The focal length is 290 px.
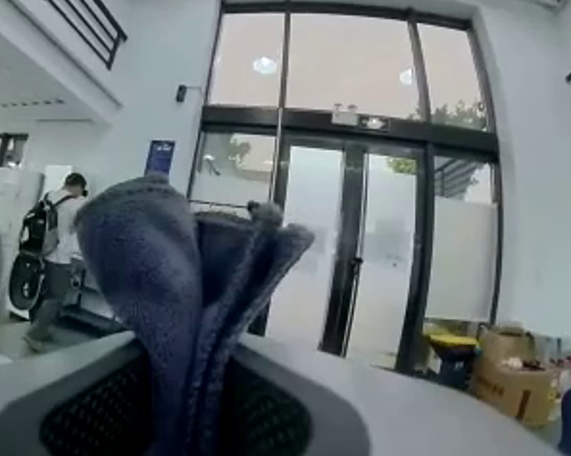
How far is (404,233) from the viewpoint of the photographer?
3135 mm

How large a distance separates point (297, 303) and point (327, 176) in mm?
1340

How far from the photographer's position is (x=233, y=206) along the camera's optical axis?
297.7 centimetres

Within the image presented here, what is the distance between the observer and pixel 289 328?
3.014m

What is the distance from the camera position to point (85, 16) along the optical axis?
2.192 metres

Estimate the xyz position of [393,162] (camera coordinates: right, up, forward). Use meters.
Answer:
(1.175, 0.670, 3.192)

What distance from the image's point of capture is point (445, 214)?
3.154 metres

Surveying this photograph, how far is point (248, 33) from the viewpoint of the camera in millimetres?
3316

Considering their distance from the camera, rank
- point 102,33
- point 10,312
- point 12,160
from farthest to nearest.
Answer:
point 12,160, point 102,33, point 10,312

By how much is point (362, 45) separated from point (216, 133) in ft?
7.028

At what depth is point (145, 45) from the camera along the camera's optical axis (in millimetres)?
2947

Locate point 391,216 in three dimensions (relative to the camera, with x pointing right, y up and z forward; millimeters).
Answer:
(1100, 105, 3146)

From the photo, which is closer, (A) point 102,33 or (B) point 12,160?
(A) point 102,33

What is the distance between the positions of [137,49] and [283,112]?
205.9 centimetres

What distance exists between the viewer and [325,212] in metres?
3.129

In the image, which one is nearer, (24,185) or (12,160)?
(24,185)

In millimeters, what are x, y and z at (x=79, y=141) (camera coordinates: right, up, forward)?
(-2420, 1029, 2792)

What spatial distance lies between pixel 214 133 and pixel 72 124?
73.33 inches

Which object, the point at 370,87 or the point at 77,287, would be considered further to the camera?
the point at 370,87

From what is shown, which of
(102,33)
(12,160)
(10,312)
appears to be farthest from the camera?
(12,160)

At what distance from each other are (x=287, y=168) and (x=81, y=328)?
2.752 meters

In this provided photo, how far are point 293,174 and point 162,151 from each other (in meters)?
1.432

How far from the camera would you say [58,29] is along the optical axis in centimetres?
162.1
